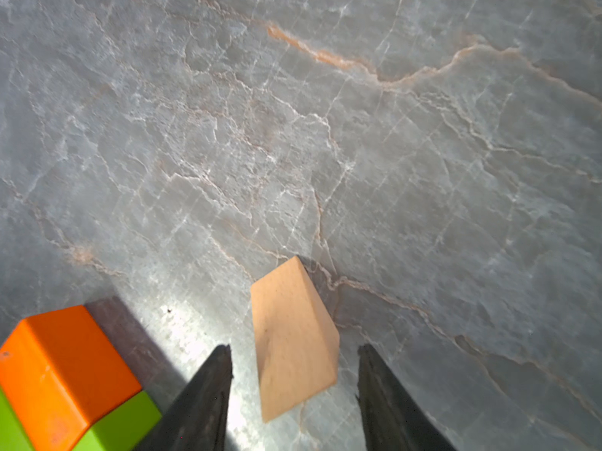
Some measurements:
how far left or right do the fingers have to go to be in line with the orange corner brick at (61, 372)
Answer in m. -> Should be 0.106 m left.
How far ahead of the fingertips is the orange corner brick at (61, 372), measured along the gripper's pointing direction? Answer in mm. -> Roughly 12 mm.
